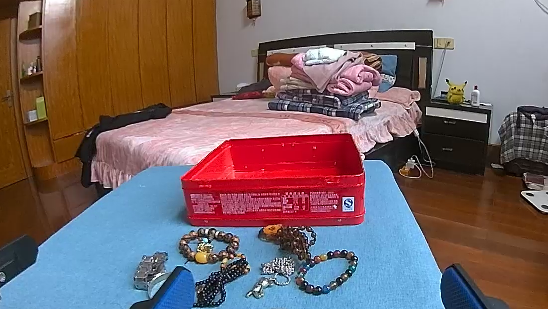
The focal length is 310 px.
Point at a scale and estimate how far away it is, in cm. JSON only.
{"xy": [547, 199], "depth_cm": 147.7}
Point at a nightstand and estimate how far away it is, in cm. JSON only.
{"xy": [456, 129], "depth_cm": 193.4}
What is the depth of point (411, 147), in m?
2.093
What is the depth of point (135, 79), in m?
2.827
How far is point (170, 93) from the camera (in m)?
3.267
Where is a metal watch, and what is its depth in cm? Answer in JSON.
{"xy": [150, 267], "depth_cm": 28.1}
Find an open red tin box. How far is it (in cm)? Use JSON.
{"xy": [276, 183], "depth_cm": 37.1}
